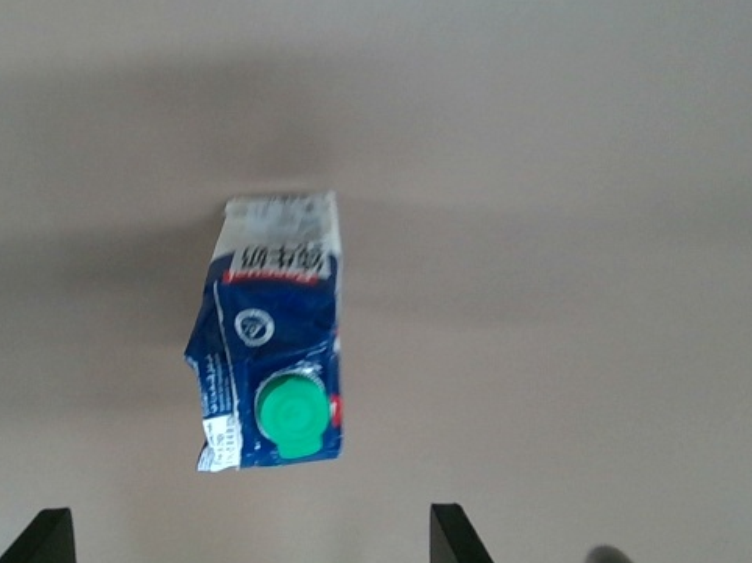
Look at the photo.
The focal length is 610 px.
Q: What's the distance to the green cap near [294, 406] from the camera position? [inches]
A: Maybe 10.3 inches.
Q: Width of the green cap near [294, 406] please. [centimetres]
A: That'd be about 3.2 centimetres.
